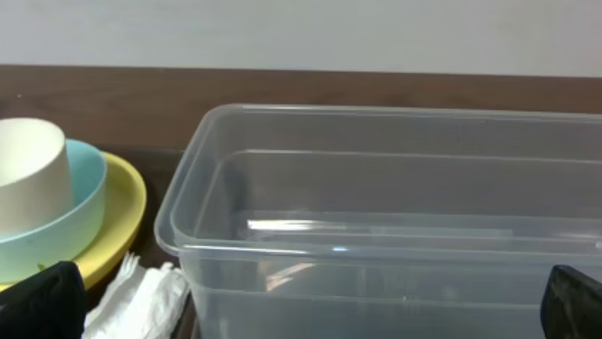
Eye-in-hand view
1. How far is the spot at <133, 206> from me, looking through this camera? No need to be exact.
36cm.
2. Straight-line distance, the spot at <210, 192> to the spot at <262, 283>? No need to be exact.
8cm.
3. Say the depth of the spot at <210, 192>. No need to be exact.
28cm.
4. Relative to the camera, is the spot at <319, 63> farther off than the spot at <378, 318>?
Yes.
5. Estimate the real-world distance between the spot at <319, 63> and the spot at <511, 86>. No need to be exact.
24cm.
6. Can you tell me whether the spot at <262, 283> or the spot at <511, 86> is closer to the camera?
The spot at <262, 283>.
7. Checking: how far is the spot at <376, 272> from my camera right now? No need to be exact.
21cm.
